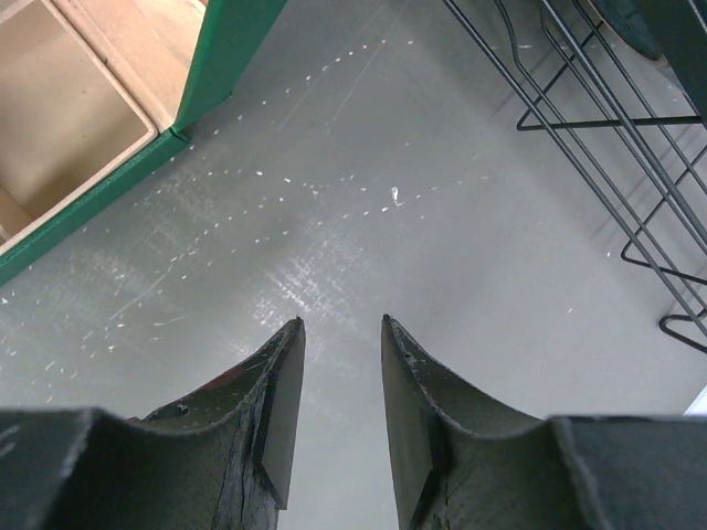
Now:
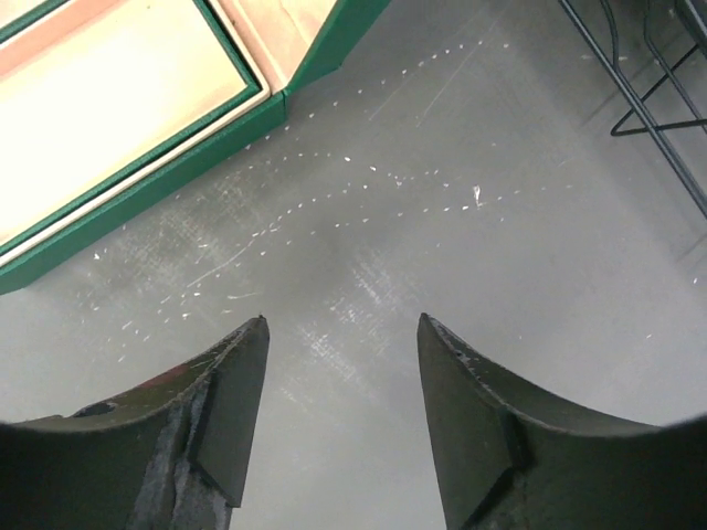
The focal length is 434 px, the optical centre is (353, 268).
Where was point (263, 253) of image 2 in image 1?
[184, 277]
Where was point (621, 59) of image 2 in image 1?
[522, 47]
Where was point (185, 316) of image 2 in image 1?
[111, 348]
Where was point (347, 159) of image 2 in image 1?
[259, 173]
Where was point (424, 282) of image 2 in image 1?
[352, 286]
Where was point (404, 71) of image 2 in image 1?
[308, 77]
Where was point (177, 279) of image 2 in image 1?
[97, 313]
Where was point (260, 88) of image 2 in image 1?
[146, 129]
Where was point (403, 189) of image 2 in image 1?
[321, 197]
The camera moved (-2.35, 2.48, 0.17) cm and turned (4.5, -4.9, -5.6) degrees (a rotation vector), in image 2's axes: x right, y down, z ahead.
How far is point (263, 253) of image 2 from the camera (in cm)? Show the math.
Same point in image 1: (184, 277)
Lens distortion: small
With the camera's turn undone = (184, 277) rotated by (-4.5, 4.9, 5.6) degrees = (223, 296)
Disparity in y = 296 - 253 = 43 px
Pixels from centre = 296 - 268 = 28 px
Depth = (focal length * move down - pixels from centre * move ahead) / disparity = (434 * 2.48 - 28 * 0.17) / 43 = (1076.32 - 4.76) / 43 = 1071.56 / 43 = 24.9 cm
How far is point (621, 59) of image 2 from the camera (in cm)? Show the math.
Same point in image 1: (522, 47)
Lens distortion: small
With the camera's turn undone = (522, 47) rotated by (-4.5, 4.9, 5.6) degrees = (579, 100)
Disparity in x = 579 - 621 = -42 px
Pixels from centre = 579 - 353 = 226 px
Depth = (focal length * move right - pixels from centre * move ahead) / disparity = (434 * (-2.35) - 226 * 0.17) / (-42) = (-1019.9 - 38.42) / (-42) = -1058.32 / (-42) = 25.2 cm
